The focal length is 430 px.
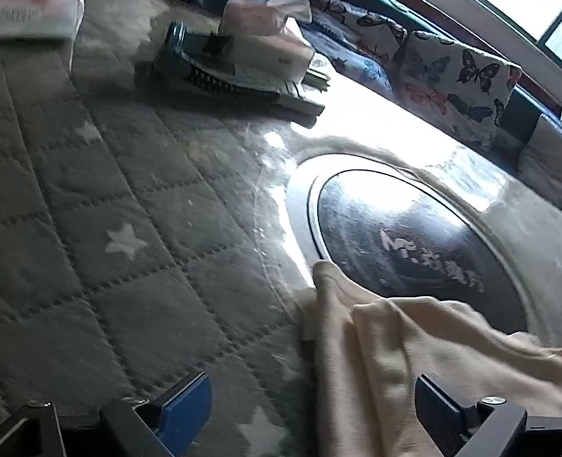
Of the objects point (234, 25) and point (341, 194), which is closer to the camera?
point (341, 194)

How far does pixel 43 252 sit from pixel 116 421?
129 millimetres

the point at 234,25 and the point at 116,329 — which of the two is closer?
the point at 116,329

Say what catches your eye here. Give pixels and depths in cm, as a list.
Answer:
- tissue box (266, 41): 39.5 cm
- plastic tissue pack (19, 3): 27.4 cm
- dark tray (224, 83): 35.1 cm
- round dark turntable (405, 238): 34.2 cm
- cream garment (434, 362): 21.3 cm

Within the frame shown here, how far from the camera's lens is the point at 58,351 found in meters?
0.153

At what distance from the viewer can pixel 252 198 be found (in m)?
0.281

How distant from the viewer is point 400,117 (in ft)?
1.877

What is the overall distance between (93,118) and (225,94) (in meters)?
0.129

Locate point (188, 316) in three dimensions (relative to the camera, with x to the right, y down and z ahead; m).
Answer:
(-0.044, 0.040, 0.195)

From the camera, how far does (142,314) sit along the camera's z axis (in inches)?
7.26

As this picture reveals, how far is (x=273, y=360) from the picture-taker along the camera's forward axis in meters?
0.199

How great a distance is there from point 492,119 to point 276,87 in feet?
6.429

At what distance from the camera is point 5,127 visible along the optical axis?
0.735 feet

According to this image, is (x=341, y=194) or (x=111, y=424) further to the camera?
(x=341, y=194)

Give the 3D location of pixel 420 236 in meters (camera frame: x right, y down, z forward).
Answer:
(0.120, 0.005, 0.357)

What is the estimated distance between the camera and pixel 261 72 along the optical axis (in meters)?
0.405

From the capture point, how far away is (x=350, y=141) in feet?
1.393

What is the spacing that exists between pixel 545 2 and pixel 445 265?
313.5 cm
